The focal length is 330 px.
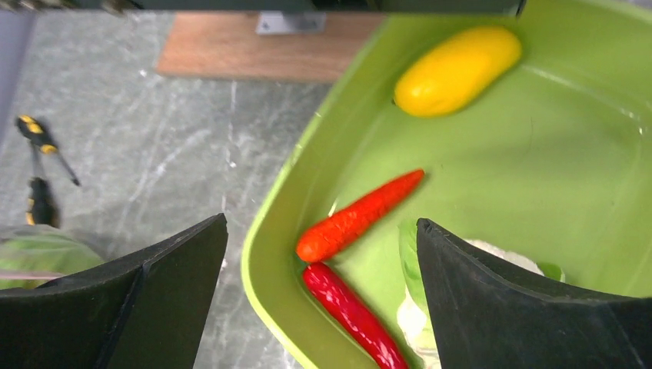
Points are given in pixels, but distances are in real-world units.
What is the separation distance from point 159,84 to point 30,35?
1.586ft

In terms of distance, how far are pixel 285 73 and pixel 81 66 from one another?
433 millimetres

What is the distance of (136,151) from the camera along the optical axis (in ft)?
1.630

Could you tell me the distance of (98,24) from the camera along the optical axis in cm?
61.4

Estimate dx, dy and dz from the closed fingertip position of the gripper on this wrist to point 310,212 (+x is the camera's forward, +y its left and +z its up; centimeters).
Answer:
(19.4, 1.7, -1.2)

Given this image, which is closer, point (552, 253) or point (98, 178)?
point (552, 253)

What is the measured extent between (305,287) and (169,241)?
0.777 feet

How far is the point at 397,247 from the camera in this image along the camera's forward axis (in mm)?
331

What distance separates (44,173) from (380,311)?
59.5 cm

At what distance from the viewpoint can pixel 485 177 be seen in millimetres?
320

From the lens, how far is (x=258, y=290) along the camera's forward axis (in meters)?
0.291

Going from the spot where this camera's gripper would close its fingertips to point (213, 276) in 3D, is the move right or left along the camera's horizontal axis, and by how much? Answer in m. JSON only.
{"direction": "left", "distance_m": 0.043}

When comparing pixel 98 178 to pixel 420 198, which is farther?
pixel 98 178

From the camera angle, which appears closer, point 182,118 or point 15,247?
point 15,247

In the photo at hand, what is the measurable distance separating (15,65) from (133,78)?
0.387 m

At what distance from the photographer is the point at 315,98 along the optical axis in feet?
1.372

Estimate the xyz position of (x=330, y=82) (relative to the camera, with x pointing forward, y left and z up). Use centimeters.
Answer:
(41.4, 0.2, 12.4)

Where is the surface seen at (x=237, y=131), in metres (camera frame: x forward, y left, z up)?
(0.445, 0.127, 0.068)

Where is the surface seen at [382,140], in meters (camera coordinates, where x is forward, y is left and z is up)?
(0.359, -0.054, 0.046)

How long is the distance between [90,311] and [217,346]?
356 mm

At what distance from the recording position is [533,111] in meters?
0.319

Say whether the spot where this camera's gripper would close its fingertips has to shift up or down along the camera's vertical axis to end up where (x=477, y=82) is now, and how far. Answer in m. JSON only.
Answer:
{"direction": "up", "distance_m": 0.110}

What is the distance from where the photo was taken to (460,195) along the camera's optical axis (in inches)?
12.75

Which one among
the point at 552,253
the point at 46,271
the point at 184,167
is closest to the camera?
the point at 552,253

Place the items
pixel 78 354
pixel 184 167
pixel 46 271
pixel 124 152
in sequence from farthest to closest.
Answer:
pixel 124 152, pixel 184 167, pixel 46 271, pixel 78 354

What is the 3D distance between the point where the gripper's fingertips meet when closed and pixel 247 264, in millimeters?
169

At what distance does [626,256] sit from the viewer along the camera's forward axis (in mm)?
261
